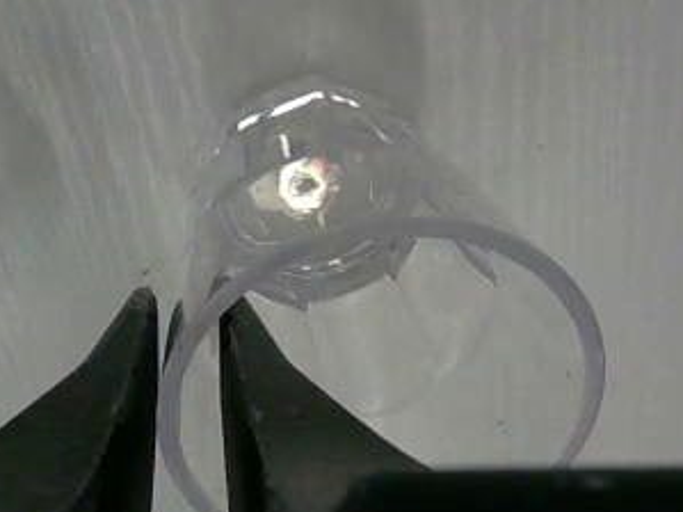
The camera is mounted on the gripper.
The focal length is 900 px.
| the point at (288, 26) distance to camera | 17.3 cm |
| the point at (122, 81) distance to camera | 17.2 cm |
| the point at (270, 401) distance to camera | 9.8 cm |
